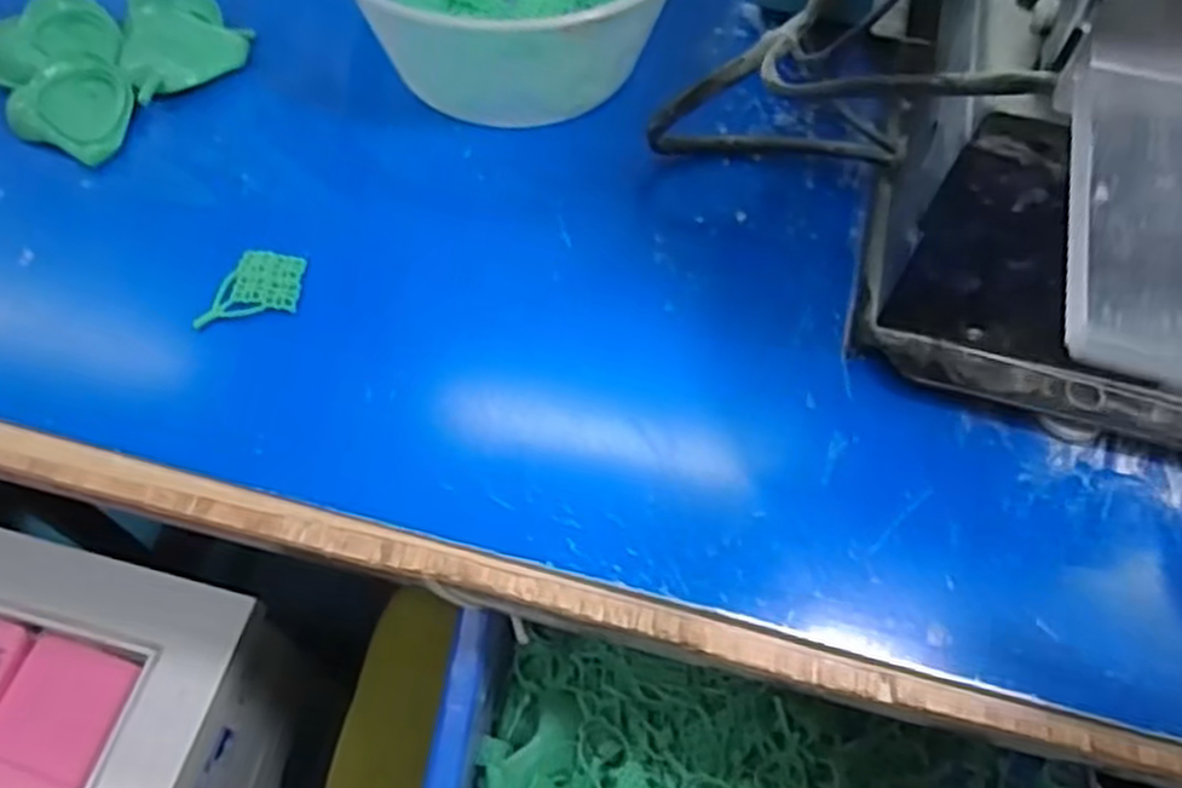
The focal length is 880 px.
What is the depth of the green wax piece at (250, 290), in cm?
34.2
